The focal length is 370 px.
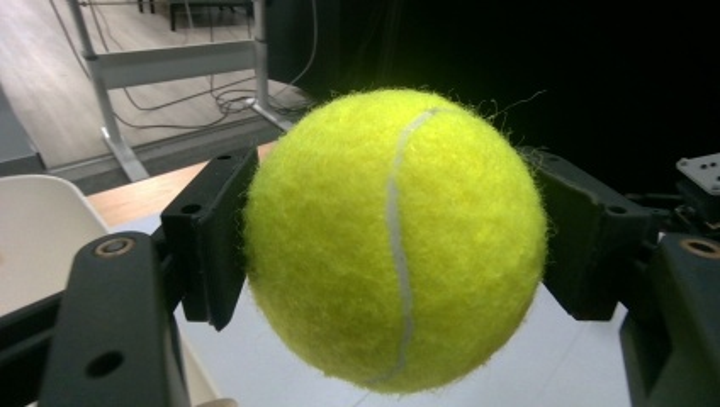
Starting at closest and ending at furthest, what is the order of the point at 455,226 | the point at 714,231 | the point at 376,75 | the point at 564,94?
the point at 455,226 → the point at 714,231 → the point at 564,94 → the point at 376,75

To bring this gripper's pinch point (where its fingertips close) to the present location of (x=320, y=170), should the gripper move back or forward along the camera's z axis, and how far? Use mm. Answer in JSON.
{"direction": "back", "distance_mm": 36}

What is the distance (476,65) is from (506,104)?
192mm

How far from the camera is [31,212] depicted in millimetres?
224

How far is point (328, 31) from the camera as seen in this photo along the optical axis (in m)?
1.871

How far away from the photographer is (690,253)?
6.8 centimetres

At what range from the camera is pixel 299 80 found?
84.48 inches

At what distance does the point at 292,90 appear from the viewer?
2489 mm

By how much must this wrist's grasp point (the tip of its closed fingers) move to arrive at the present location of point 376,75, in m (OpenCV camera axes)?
(0.073, -0.611, 1.656)

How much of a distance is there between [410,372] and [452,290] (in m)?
0.022

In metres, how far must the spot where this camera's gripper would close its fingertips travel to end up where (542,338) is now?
0.323

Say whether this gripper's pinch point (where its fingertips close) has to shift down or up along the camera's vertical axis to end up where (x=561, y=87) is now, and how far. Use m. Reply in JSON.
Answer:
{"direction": "up", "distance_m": 0.357}

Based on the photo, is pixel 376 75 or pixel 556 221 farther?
pixel 376 75

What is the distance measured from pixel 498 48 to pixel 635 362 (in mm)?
1395

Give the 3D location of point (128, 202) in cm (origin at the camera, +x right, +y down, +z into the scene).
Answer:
(-28.8, -0.1, 45.6)

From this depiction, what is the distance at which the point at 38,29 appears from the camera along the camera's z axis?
2.879 metres

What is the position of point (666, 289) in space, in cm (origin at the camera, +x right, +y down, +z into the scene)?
(5.5, 1.5, 6.5)

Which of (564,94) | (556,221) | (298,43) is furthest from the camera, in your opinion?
(298,43)

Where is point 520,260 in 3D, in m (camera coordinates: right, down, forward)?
(0.033, 0.012, 0.075)

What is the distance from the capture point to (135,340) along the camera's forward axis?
53mm

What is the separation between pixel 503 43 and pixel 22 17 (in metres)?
3.893

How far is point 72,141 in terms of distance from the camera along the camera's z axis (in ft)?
5.624

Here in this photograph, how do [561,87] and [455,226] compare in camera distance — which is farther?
[561,87]

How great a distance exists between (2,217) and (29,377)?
218 millimetres

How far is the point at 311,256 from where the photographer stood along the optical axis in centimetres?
7.3

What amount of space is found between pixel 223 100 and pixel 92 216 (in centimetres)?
228.0

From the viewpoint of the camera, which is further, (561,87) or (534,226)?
(561,87)
